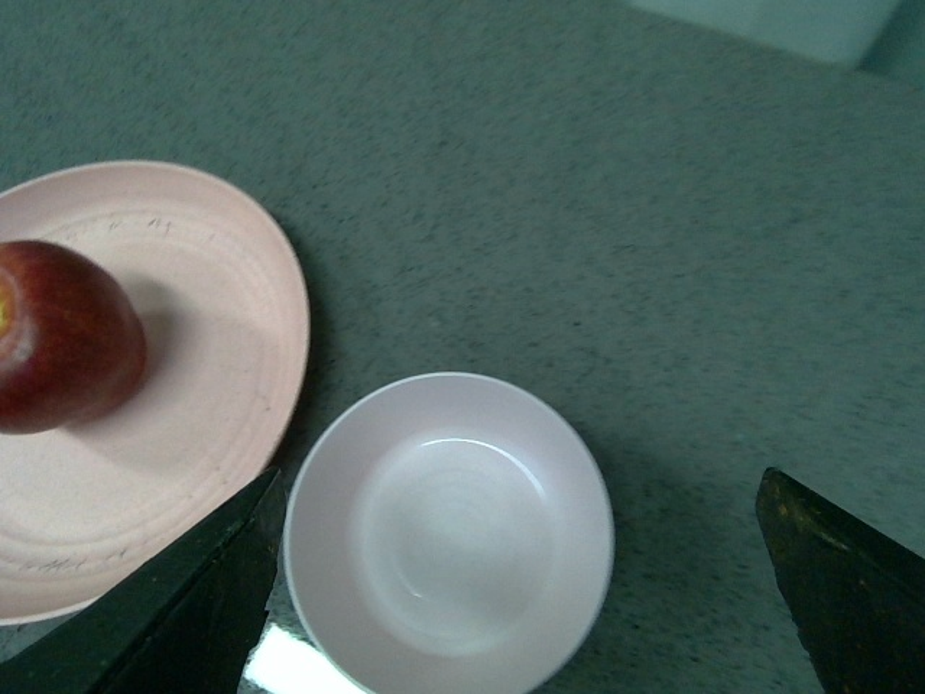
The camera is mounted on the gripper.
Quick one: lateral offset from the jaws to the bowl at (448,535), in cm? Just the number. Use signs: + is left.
+1.5
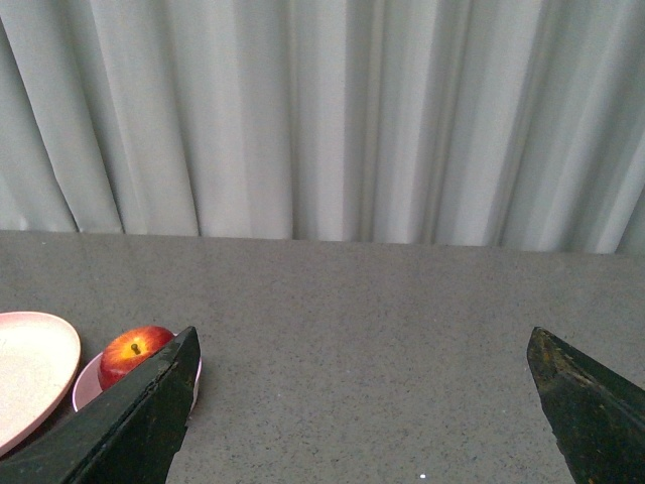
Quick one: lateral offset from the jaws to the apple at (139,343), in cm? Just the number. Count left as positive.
+17.9
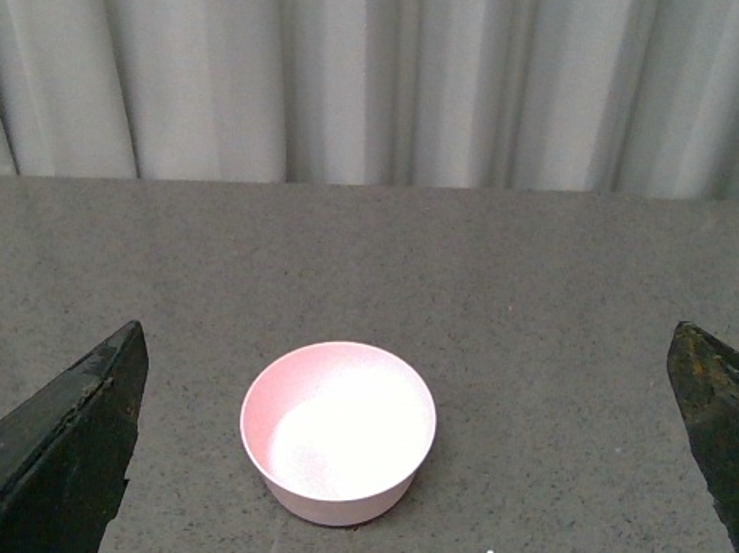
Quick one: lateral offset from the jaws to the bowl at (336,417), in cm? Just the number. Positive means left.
+1.3
